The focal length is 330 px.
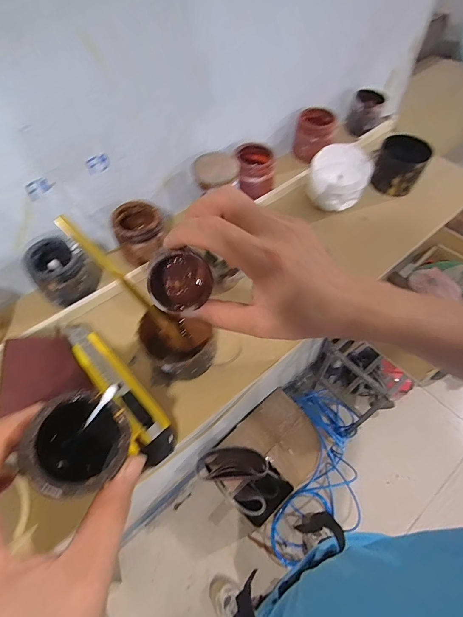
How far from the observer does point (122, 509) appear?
0.639ft

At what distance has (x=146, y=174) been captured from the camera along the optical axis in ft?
1.284

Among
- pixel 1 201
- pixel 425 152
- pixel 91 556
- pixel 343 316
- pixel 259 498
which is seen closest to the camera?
pixel 91 556

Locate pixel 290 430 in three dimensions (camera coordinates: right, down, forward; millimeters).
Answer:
(232, 484, 1317)

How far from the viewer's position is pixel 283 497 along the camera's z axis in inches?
48.18

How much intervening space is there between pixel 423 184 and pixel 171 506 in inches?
55.03

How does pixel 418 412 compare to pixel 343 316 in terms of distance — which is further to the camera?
pixel 418 412

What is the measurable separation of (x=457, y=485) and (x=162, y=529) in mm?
1222

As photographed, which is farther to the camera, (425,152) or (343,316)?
(425,152)

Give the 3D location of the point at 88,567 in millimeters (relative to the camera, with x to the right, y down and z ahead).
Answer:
(-73, 134, 172)

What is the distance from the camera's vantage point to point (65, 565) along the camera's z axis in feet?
0.556

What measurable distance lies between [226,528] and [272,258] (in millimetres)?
1427

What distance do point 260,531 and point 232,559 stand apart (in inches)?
5.39

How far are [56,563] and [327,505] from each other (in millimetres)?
1456

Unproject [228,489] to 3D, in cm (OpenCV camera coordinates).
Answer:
(-1.2, 66.4, 122.0)

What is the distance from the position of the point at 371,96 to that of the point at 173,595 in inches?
62.28

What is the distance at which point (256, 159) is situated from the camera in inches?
17.42

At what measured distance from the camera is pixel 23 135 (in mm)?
288

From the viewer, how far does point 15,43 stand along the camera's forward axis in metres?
0.254

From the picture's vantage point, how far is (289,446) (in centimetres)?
128.1

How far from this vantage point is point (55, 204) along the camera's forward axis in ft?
1.124

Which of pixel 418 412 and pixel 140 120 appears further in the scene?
pixel 418 412

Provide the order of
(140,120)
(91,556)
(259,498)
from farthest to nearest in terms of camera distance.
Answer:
(259,498)
(140,120)
(91,556)
